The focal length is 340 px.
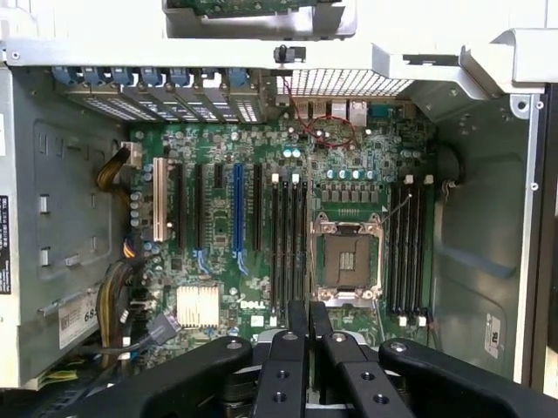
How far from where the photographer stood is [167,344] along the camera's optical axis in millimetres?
376

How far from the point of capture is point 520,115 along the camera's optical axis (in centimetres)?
21.2

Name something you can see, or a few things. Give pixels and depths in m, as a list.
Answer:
- white label (76,315): 0.290 m

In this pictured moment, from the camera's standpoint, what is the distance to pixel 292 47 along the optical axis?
208 millimetres

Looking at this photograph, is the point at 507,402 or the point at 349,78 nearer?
the point at 507,402

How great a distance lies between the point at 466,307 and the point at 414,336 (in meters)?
0.09

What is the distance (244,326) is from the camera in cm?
37.4

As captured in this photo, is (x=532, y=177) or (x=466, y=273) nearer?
(x=532, y=177)

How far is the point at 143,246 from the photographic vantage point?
366 millimetres

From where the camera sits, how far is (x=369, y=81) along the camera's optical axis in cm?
25.0

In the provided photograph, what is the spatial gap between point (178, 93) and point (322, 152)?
0.16 metres

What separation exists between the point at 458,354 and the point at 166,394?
1.042 ft

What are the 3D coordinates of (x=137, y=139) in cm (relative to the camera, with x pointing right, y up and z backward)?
(-15.0, 7.8, -36.3)

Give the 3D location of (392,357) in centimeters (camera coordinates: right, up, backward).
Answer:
(3.3, -4.2, -9.9)

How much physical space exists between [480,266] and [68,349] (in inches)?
13.70

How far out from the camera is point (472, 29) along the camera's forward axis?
0.37 m

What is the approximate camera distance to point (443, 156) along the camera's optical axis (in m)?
0.34

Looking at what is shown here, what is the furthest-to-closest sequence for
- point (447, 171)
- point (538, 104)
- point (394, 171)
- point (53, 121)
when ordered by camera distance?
point (394, 171) → point (447, 171) → point (53, 121) → point (538, 104)
